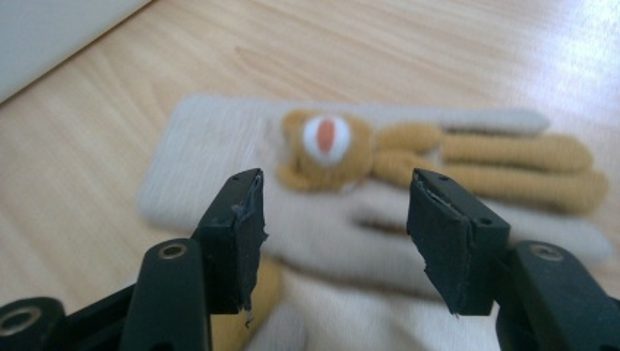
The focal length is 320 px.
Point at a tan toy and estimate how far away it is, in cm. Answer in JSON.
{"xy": [534, 171], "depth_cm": 14.8}
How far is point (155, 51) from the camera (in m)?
0.22
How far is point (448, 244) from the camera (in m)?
0.08
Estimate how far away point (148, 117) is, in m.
0.19
